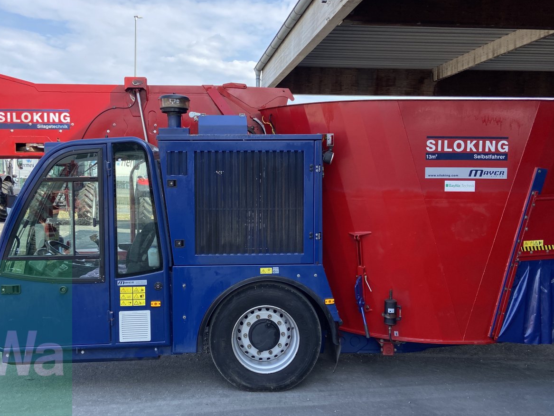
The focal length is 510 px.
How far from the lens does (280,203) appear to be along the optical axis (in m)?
4.43

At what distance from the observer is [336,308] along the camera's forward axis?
15.0 feet

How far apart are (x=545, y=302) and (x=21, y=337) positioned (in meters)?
4.51

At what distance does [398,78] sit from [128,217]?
9594 millimetres

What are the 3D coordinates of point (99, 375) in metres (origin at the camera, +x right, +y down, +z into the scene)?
(-1.69, 1.59, 4.75)

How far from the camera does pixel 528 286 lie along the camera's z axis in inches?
182

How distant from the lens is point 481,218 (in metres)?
4.54

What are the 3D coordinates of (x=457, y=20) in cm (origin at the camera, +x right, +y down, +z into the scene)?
(259, -270, 747)

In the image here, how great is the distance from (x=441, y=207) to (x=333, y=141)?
42.7 inches

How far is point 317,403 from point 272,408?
1.30ft

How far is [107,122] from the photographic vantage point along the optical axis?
5.02 metres

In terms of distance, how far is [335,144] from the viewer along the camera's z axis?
4.61 meters

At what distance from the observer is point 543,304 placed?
462 centimetres

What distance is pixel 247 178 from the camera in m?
4.40

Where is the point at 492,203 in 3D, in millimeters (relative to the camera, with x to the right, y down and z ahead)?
(1851, -43, 4531)

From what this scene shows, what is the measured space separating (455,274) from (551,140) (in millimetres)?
1415

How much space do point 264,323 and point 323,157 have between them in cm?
154

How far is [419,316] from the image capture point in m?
4.61
